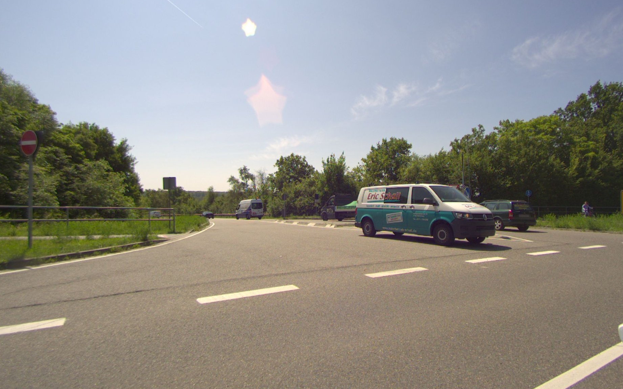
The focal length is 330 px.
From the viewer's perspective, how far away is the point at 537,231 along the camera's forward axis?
47.8ft

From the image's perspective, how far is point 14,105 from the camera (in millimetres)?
26539

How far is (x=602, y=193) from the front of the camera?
3542cm

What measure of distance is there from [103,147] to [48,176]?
20.0m

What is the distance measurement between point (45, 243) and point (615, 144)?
48.9 meters

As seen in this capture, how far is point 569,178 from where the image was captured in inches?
1382

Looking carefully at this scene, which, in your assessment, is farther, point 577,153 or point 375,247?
point 577,153

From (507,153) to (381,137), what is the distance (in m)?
16.4

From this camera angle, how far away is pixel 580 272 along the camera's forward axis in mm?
6561

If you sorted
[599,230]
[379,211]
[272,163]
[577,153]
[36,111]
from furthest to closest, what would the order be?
[272,163] → [577,153] → [36,111] → [599,230] → [379,211]

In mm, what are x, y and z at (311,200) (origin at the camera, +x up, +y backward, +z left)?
(-675, -42075, 35)

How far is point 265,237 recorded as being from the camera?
11.8m

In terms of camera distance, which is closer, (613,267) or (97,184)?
(613,267)

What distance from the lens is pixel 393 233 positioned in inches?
525

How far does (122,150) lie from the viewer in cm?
4061

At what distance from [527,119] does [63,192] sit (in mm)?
46961

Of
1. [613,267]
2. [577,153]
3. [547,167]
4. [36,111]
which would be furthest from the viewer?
[577,153]

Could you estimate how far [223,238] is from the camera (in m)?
11.3

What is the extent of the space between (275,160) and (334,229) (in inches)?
1666

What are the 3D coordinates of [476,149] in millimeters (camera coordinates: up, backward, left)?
(4564, -34949, -17266)

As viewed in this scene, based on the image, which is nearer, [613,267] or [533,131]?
[613,267]

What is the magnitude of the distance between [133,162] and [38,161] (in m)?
18.7

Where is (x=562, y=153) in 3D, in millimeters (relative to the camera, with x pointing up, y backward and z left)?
(4788, -40448, -30394)
